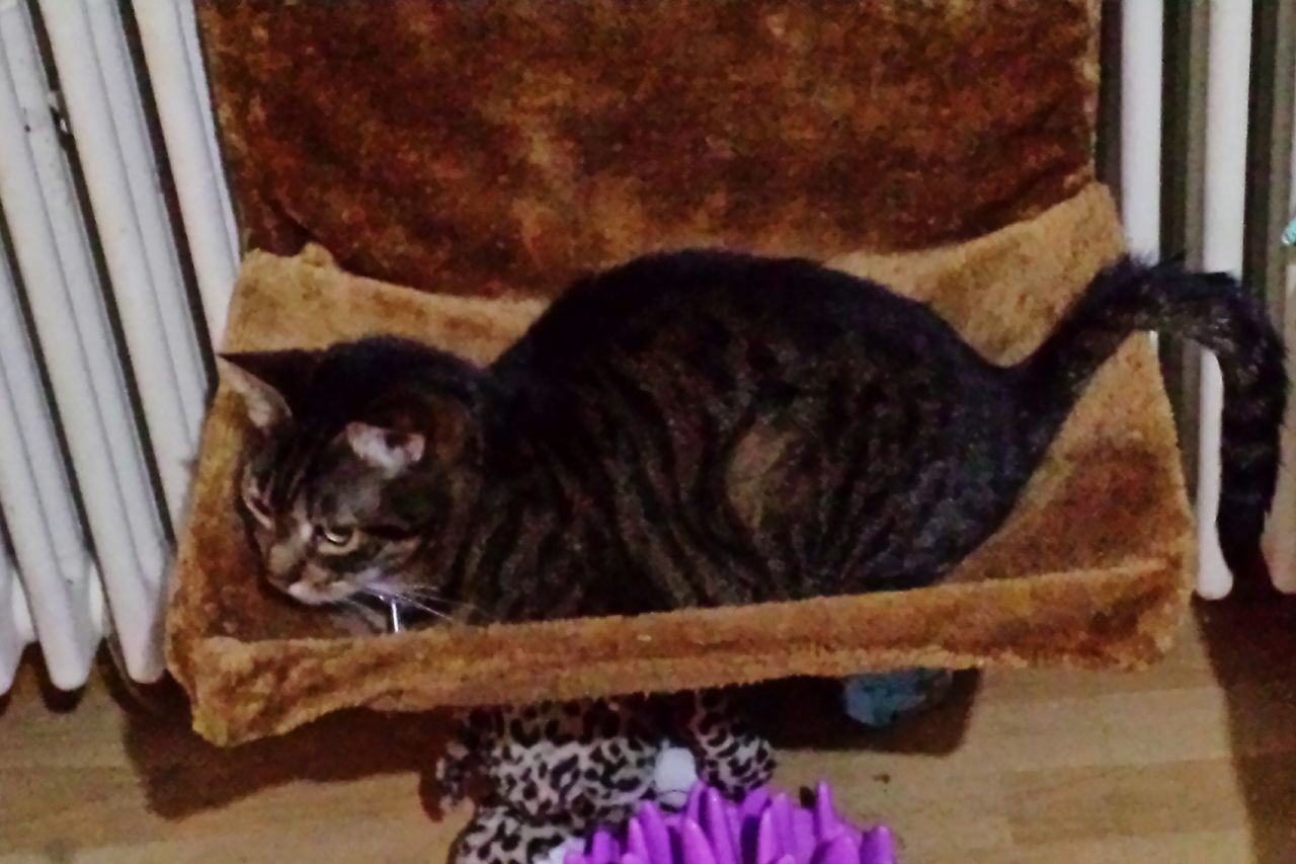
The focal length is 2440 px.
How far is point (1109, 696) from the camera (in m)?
1.315
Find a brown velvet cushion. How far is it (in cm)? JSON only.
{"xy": [985, 614], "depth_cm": 101.5}
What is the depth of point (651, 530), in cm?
110.3
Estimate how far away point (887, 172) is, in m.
1.176
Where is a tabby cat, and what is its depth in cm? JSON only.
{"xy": [705, 438], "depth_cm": 110.7}
